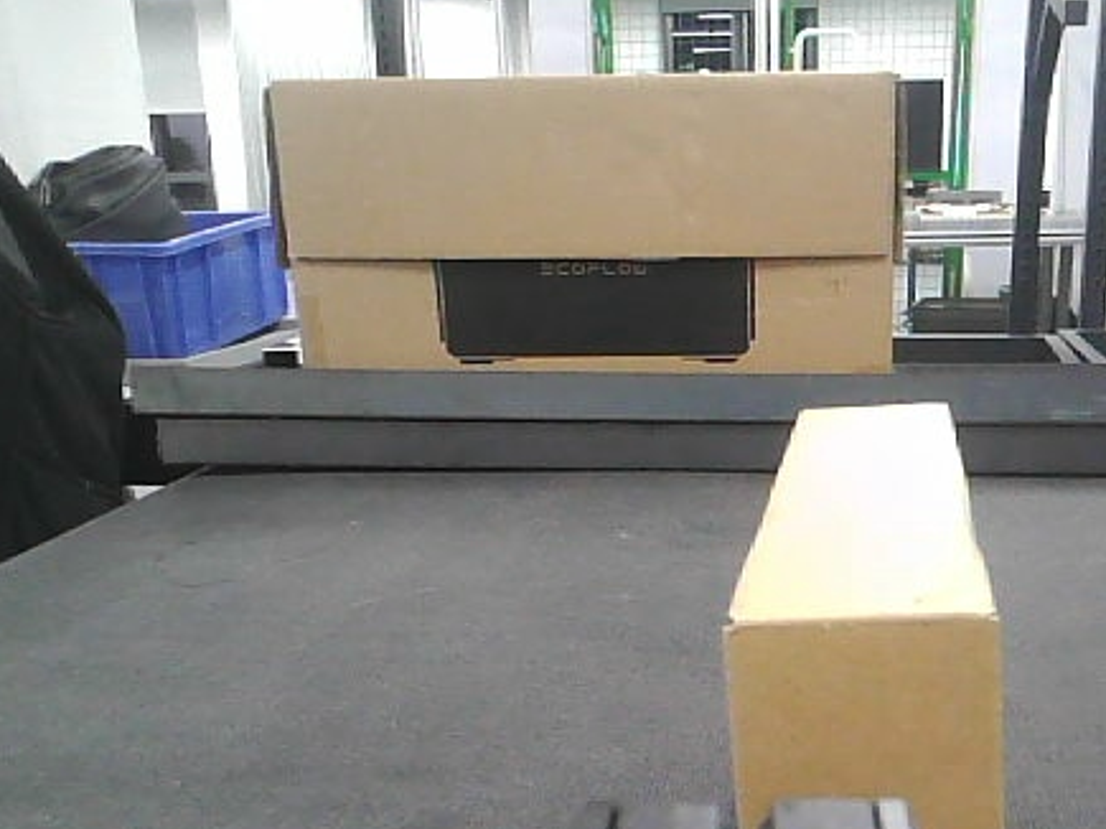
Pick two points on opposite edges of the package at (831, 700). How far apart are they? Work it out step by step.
Physical size ≈ 4.2 cm
Endpoints: (730, 705), (1001, 693)
Apparent size = √((1001 − 730)² + (705 − 693)²) = 271 px
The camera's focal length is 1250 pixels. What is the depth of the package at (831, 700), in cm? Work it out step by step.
Depth = focal length × physical size / apparent size = 1250 × 4.2 / 271 = 19.4 cm
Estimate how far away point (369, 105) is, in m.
0.92
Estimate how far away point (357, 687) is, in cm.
58.5
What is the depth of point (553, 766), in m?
0.50
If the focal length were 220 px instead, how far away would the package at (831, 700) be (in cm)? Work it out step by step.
Depth = focal length × physical size / apparent size = 220 × 4.2 / 271 = 3.4 cm
